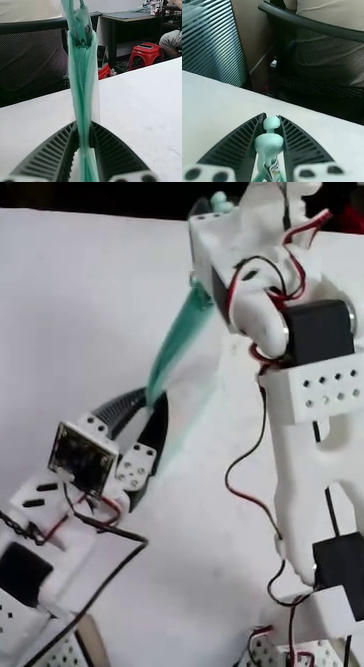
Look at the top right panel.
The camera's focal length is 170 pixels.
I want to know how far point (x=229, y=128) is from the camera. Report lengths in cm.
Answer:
41.2cm
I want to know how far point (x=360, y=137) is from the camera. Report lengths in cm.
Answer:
40.2cm
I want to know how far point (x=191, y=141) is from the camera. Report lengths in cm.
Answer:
39.0cm
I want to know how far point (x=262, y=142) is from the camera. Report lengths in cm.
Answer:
10.7cm
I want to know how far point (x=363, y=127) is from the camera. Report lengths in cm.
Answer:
41.8cm
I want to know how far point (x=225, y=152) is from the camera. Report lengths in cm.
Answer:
9.3cm
